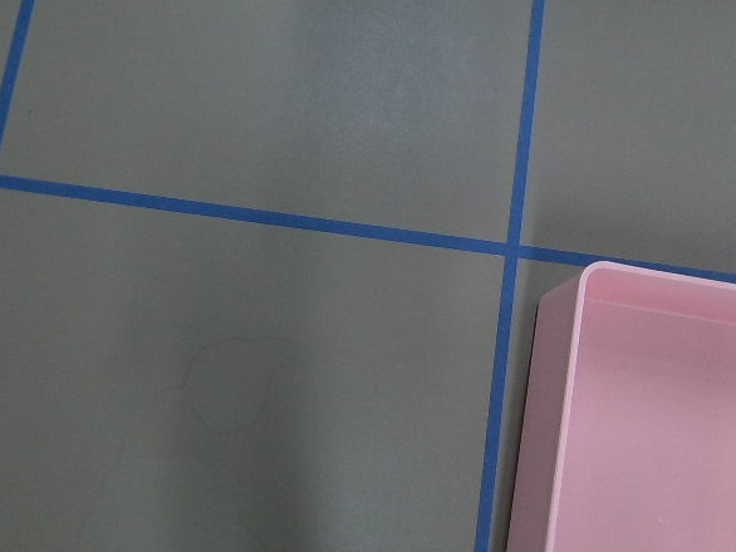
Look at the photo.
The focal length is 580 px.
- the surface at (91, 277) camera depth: 438 mm
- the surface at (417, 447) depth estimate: 430 mm
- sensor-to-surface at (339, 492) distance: 426 mm
